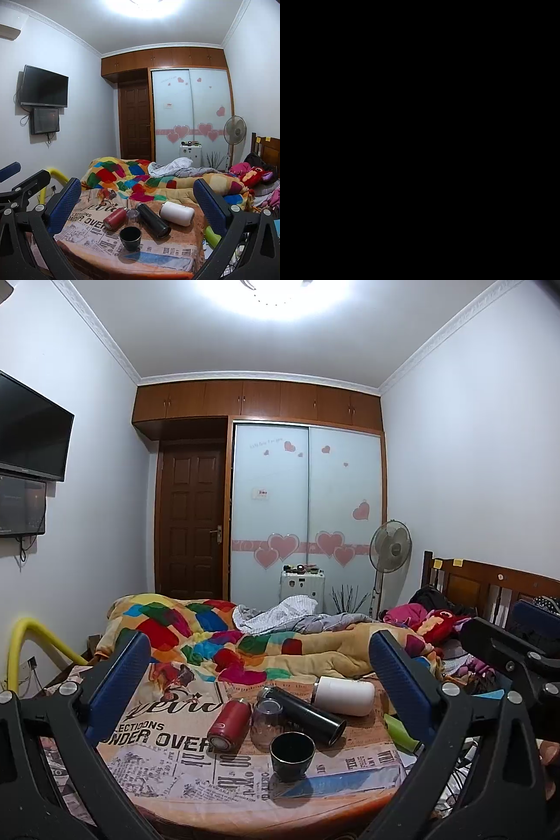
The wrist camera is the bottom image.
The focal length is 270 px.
What's the distance to the red flask at [229, 726] from the camera position? Roughly is fine. Don't use digits. Forty-two centimetres
The dark cup at [292, 756] — depth? Roughly is fine. Don't use digits. Thirty-seven centimetres
Tell me the distance from the viewpoint to the colourful quilt at [242, 642]. Roughly is fine. Don't use digits. One hundred seven centimetres
whether point [332, 552] is farther from the viewer than the white flask at [344, 694] Yes
Between the newspaper-print cloth at [156, 750] and point [102, 547], how much farther out is the latter? Roughly is fine. Don't use digits. One hundred forty-five centimetres
What is the range offset of point [246, 522] behind the black flask at [303, 715]? Roughly is fine. Don't use digits. One hundred ninety-three centimetres
How far does the camera sit from point [429, 533]? Roughly is fine. Don't use digits. One hundred seventy-nine centimetres
